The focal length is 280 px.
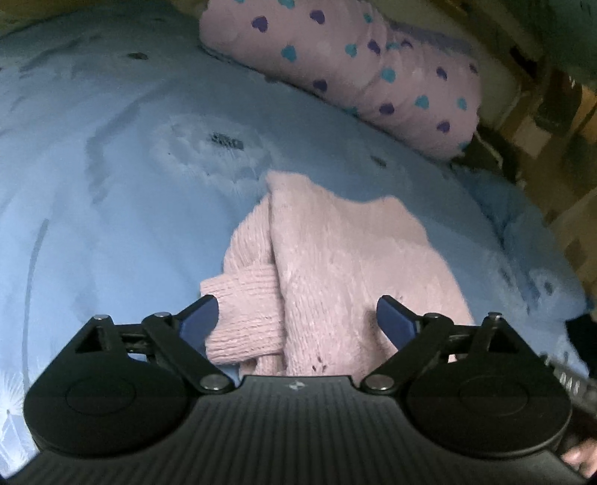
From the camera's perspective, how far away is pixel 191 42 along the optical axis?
708mm

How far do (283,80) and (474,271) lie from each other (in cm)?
68.7

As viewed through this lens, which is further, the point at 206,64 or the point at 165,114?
the point at 206,64

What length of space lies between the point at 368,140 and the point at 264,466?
728 mm

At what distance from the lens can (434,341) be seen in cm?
8.0

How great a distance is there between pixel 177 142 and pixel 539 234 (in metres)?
1.039

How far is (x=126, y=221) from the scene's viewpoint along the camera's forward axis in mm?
215

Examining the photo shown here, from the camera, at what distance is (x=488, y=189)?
826mm

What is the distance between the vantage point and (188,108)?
1.303ft

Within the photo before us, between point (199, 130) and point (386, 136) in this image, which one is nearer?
point (199, 130)

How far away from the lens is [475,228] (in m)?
0.617

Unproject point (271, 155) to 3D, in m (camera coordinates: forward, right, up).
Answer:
(0.399, -0.040, 0.116)

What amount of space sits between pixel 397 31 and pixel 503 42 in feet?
2.278

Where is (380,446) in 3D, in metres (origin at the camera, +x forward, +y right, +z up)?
(0.040, 0.015, -0.040)

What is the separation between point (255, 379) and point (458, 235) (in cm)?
58.0

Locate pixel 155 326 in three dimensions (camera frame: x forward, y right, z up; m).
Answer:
(0.087, -0.051, -0.033)

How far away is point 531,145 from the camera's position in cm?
97.0

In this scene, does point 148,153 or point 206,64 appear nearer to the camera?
point 148,153

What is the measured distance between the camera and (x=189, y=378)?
0.062m

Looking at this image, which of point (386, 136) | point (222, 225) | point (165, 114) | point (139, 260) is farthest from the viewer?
point (386, 136)

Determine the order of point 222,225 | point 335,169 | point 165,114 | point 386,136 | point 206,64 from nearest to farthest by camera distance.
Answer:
point 222,225
point 165,114
point 335,169
point 206,64
point 386,136

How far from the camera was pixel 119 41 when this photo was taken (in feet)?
1.664

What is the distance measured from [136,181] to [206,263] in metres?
0.122
